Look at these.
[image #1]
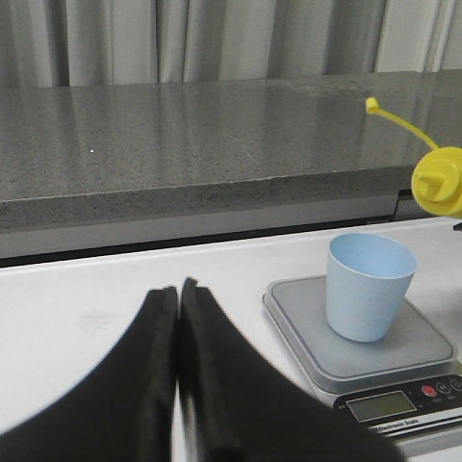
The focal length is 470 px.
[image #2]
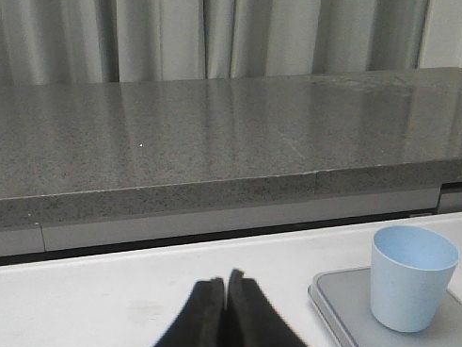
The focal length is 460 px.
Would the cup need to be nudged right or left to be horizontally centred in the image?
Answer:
left
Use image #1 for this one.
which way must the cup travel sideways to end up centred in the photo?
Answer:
left
